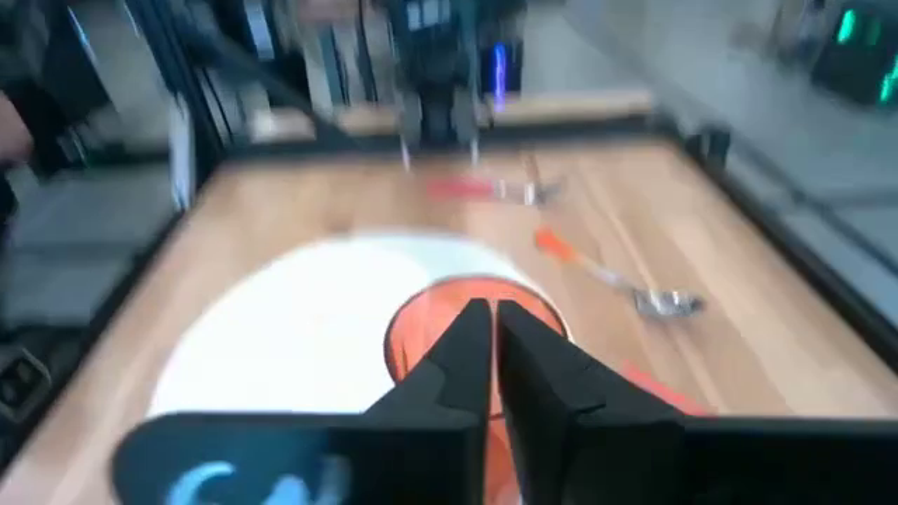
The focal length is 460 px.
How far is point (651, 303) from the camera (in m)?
0.454
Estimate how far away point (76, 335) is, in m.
0.453
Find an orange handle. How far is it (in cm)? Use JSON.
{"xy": [550, 243], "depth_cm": 54.1}
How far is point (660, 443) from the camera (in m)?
0.036
